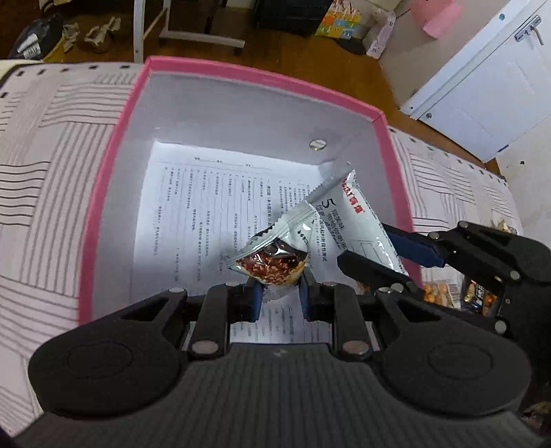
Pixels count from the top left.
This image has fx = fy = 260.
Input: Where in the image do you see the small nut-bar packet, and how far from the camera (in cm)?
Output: (272, 262), 11.7 cm
